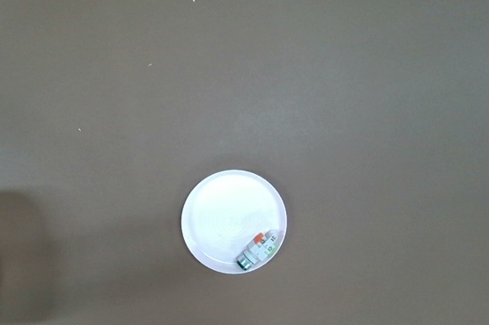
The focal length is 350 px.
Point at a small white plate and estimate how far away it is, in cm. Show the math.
Position in the image: (233, 205)
Edges: (210, 268), (257, 175)
Size in pixels = √((257 - 210)² + (268 - 175)²) = 104 px
True size ≈ 18.5 cm
Depth = focal length × true size / size in pixels = 350 × 18.5 / 104 = 62.3 cm
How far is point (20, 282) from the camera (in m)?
0.642
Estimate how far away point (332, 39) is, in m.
0.573
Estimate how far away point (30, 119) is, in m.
0.603
